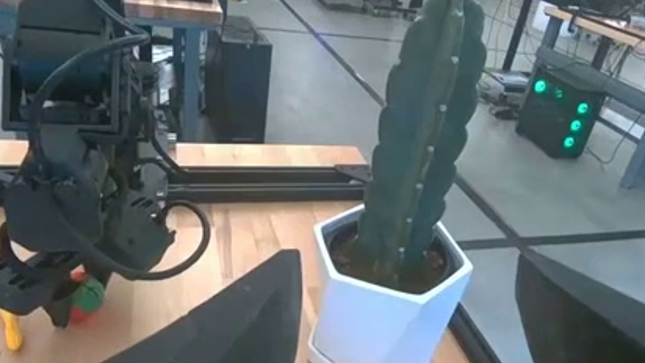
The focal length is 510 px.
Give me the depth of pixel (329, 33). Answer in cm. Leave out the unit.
531.3
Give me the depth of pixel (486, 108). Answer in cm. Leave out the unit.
407.1
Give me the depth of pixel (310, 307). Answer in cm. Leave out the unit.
55.6
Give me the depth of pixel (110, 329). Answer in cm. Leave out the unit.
49.7
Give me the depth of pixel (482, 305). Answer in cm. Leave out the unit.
191.6
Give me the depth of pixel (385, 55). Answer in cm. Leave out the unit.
494.2
